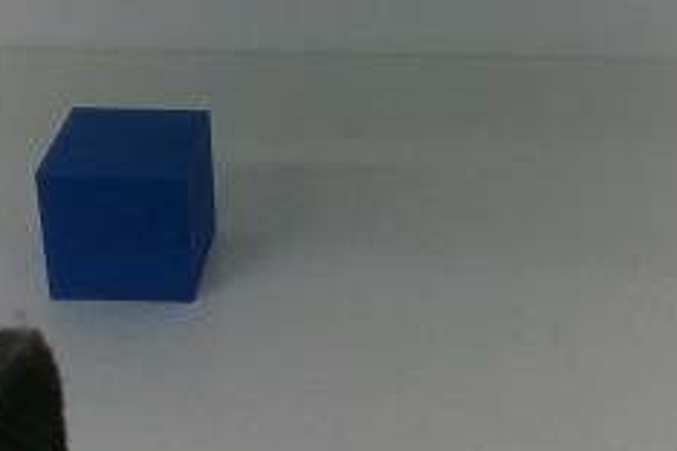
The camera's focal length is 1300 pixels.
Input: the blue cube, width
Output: I'd estimate 6.1 cm.
